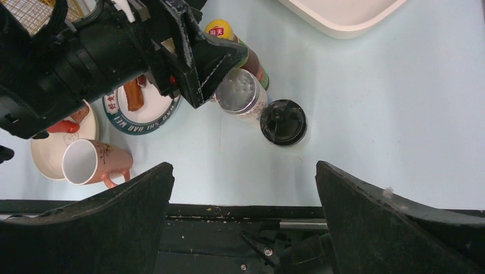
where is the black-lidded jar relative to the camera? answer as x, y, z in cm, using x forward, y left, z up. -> [31.9, -5.1, 2.0]
